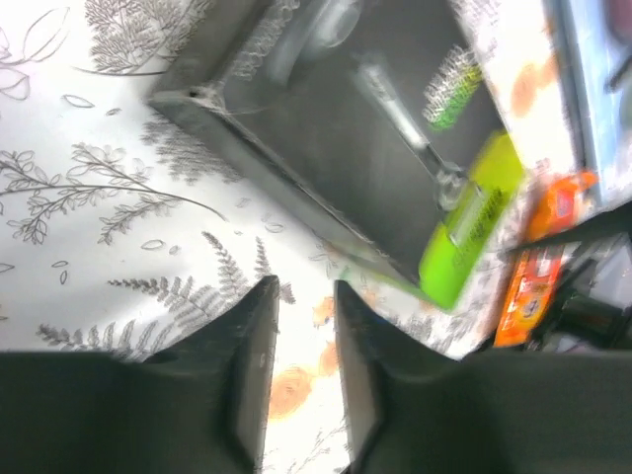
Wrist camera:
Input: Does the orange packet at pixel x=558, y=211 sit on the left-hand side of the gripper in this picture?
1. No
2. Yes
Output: 1
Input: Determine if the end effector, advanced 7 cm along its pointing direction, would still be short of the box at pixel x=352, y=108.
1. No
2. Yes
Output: 1
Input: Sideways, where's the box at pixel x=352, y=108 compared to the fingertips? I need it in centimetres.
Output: right 1.6 cm
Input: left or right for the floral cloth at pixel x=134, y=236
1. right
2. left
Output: 2
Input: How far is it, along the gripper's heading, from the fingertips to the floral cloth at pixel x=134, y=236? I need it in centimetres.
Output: 1.9 cm
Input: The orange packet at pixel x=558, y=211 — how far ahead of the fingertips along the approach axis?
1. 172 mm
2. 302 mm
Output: 1
